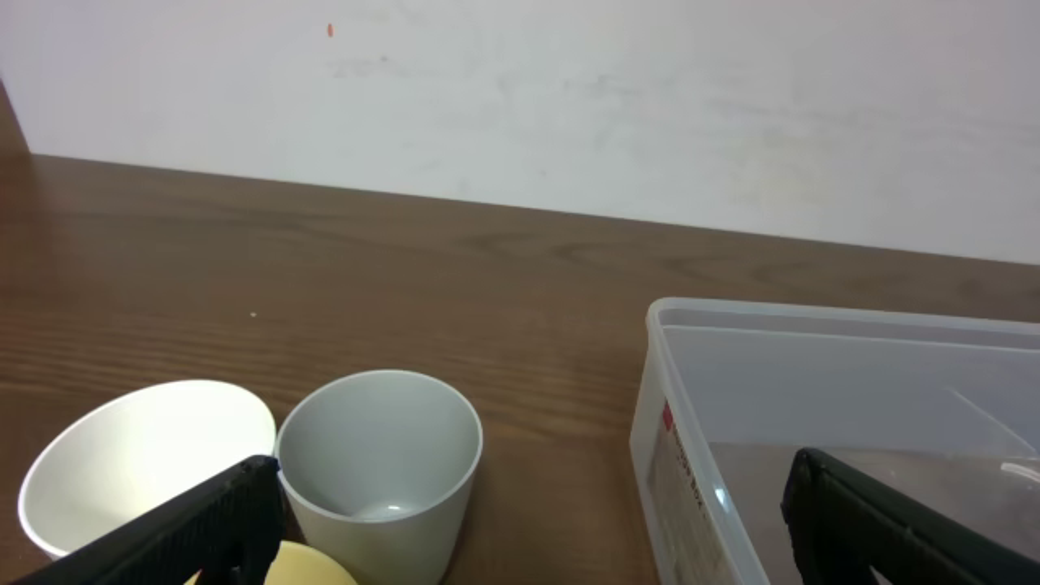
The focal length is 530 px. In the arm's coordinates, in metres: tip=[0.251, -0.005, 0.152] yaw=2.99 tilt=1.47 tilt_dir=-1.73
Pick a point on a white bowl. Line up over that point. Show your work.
White bowl: pixel (174, 431)
Going straight down, the gripper lands: below the image
Error right in the image ≈ -0.133 m
Error up in the image ≈ 0.091 m
Image right, in the arm's axes = (cos(yaw), sin(yaw)) = (cos(2.99), sin(2.99)) = (-0.989, 0.151)
Image up, in the arm's axes = (-sin(yaw), cos(yaw)) = (-0.151, -0.989)
Move = error right × image right + error up × image up = -0.133 × (-0.989, 0.151) + 0.091 × (-0.151, -0.989) = (0.118, -0.110) m
Target = tip + move = (0.251, -0.005) + (0.118, -0.110) = (0.369, -0.115) m
Length of the move = √(0.118² + (-0.110)²) = 0.161 m
Lined up already (within 0.02 m)? 0.161 ≥ 0.02, so no
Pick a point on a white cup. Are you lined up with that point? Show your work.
White cup: pixel (381, 437)
Going straight down, the gripper lands: below the image
Error right in the image ≈ -0.052 m
Error up in the image ≈ 0.111 m
Image right, in the arm's axes = (cos(yaw), sin(yaw)) = (cos(2.99), sin(2.99)) = (-0.989, 0.151)
Image up, in the arm's axes = (-sin(yaw), cos(yaw)) = (-0.151, -0.989)
Move = error right × image right + error up × image up = -0.052 × (-0.989, 0.151) + 0.111 × (-0.151, -0.989) = (0.035, -0.118) m
Target = tip + move = (0.251, -0.005) + (0.035, -0.118) = (0.286, -0.123) m
Length of the move = √(0.035² + (-0.118)²) = 0.123 m
Lined up (within 0.02 m)? 0.123 ≥ 0.02, so no
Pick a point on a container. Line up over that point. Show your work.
Container: pixel (904, 390)
Going straight down, the gripper lands: below the image
Error right in the image ≈ 0.262 m
Error up in the image ≈ 0.192 m
Image right, in the arm's axes = (cos(yaw), sin(yaw)) = (cos(2.99), sin(2.99)) = (-0.989, 0.151)
Image up, in the arm's axes = (-sin(yaw), cos(yaw)) = (-0.151, -0.989)
Move = error right × image right + error up × image up = 0.262 × (-0.989, 0.151) + 0.192 × (-0.151, -0.989) = (-0.288, -0.150) m
Target = tip + move = (0.251, -0.005) + (-0.288, -0.150) = (-0.037, -0.155) m
Length of the move = √((-0.288)² + (-0.150)²) = 0.325 m
Lined up already (within 0.02 m)? 0.325 ≥ 0.02, so no
